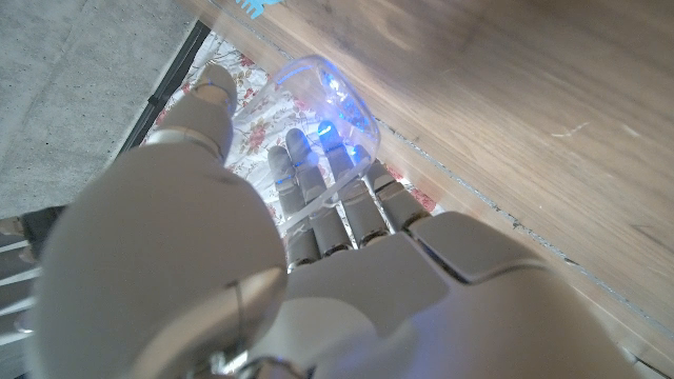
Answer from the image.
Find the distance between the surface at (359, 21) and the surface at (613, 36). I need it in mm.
114
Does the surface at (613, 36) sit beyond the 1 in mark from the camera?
Yep.
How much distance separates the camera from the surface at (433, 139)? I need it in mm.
223
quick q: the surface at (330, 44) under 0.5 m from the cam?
Yep.
